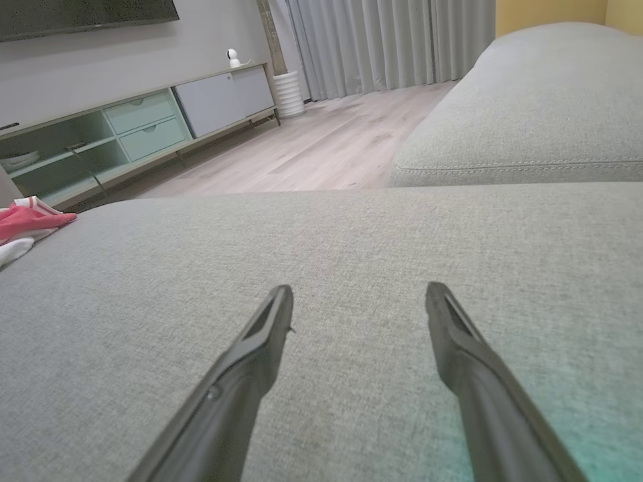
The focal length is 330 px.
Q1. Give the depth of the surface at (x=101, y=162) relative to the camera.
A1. Close to 191cm.

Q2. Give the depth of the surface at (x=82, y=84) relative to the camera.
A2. Close to 205cm.

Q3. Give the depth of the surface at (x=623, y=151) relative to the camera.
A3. Close to 31cm.

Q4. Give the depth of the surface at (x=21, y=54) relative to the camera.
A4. Close to 181cm.

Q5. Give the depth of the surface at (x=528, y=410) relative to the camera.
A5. Close to 6cm.

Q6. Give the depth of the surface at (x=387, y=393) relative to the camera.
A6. Close to 10cm.

